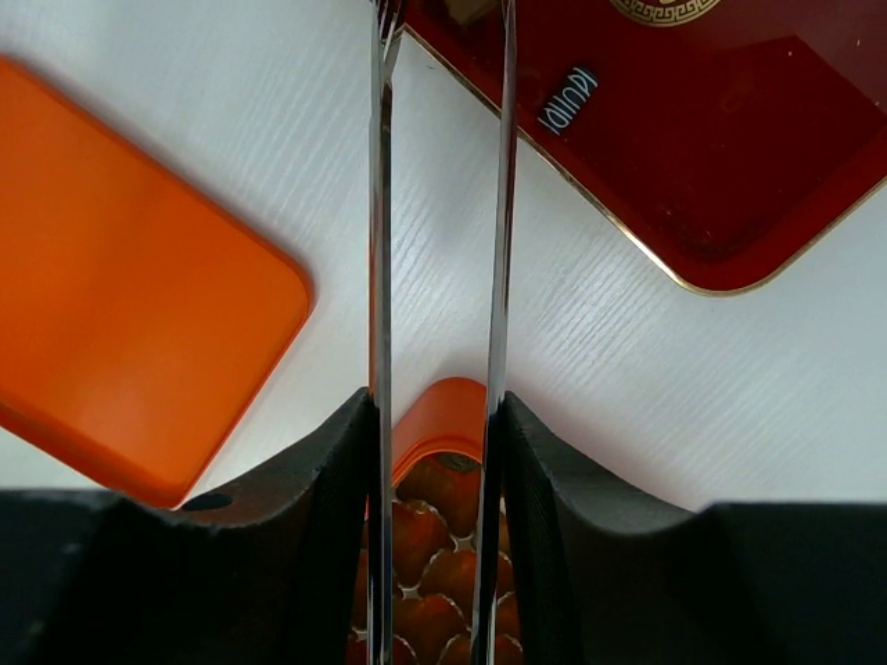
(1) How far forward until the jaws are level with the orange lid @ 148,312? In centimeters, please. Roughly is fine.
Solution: ~10cm
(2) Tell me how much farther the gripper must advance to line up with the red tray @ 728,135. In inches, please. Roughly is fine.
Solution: ~5in
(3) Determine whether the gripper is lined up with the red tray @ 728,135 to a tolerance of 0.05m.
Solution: no
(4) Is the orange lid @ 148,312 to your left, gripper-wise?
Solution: yes
